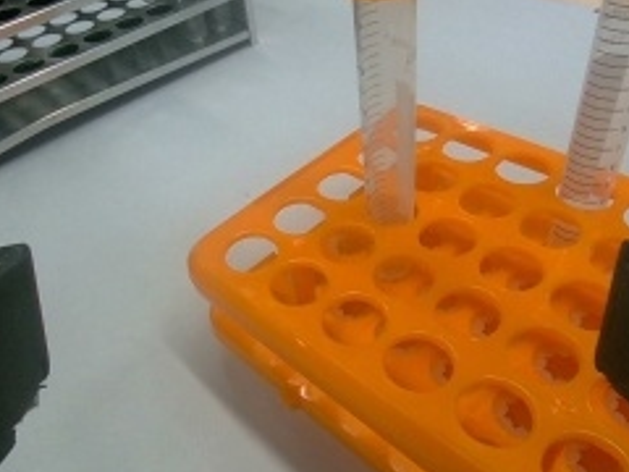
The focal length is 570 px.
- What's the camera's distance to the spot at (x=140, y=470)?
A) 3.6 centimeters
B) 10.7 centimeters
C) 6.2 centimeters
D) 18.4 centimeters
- D) 18.4 centimeters
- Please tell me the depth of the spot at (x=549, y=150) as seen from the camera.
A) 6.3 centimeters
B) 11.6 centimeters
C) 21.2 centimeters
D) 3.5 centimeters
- C) 21.2 centimeters
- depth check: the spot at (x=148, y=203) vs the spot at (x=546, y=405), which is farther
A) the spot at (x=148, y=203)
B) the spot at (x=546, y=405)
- A) the spot at (x=148, y=203)
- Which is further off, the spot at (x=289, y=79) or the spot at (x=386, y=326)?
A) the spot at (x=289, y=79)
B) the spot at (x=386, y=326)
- A) the spot at (x=289, y=79)
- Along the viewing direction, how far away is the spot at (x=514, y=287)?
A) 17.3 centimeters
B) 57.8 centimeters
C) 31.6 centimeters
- A) 17.3 centimeters
